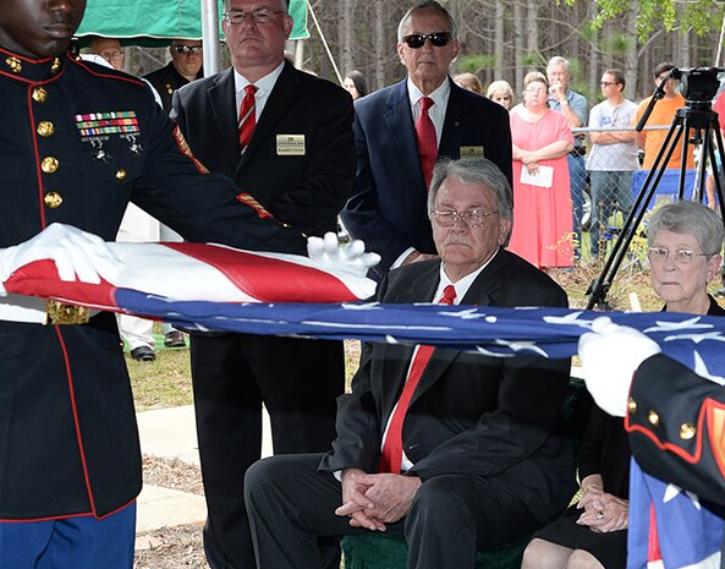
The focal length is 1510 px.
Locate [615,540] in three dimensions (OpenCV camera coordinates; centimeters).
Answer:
(63, 63, 369)

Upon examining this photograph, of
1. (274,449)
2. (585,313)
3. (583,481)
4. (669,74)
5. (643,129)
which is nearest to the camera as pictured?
(585,313)

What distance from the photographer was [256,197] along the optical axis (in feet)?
16.1

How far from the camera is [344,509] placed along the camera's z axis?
4.11 metres

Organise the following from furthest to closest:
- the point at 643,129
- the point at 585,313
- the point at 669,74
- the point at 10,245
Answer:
1. the point at 643,129
2. the point at 669,74
3. the point at 10,245
4. the point at 585,313

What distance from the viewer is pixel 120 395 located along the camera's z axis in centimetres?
300

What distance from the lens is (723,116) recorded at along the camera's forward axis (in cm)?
1045

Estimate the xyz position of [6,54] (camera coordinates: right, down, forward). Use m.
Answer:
(-0.66, -0.43, 2.89)

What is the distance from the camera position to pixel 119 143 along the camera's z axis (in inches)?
118

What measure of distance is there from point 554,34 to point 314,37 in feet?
12.1

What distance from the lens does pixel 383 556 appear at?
166 inches

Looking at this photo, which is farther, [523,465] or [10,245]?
[523,465]

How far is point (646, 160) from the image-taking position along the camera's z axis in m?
10.4

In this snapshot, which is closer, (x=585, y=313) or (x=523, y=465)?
(x=585, y=313)

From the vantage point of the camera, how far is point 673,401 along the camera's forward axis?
1732mm

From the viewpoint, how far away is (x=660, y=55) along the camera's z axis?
21.8 metres

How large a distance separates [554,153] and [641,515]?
389 inches

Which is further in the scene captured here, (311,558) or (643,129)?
(643,129)

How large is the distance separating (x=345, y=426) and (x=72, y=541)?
1.45m

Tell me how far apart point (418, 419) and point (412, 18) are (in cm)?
200

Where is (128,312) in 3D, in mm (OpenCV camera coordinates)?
(-415, 51, 2722)

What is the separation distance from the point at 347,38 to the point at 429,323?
18439mm

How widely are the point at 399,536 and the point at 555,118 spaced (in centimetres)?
818
